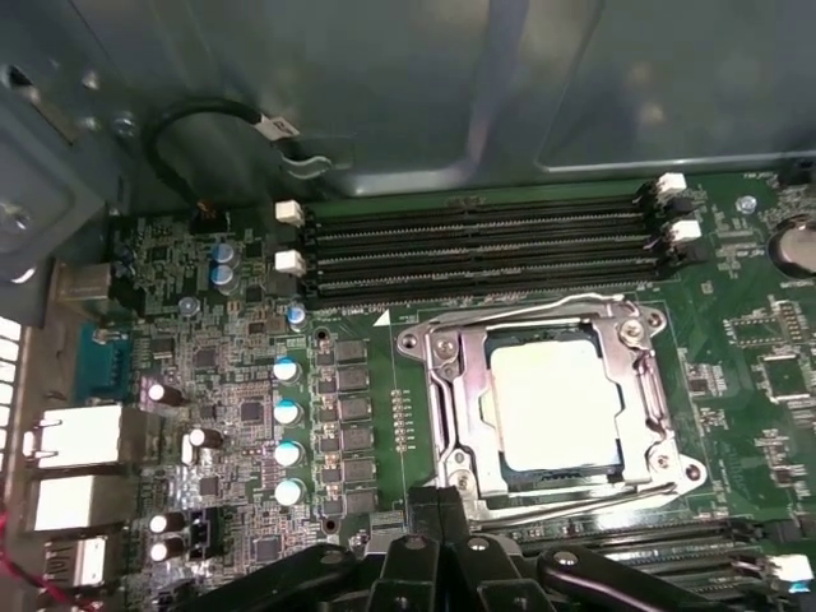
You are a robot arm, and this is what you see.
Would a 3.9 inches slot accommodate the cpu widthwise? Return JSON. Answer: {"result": true}
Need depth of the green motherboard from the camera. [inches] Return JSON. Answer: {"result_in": 7.2}
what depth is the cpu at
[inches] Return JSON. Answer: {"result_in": 6.9}
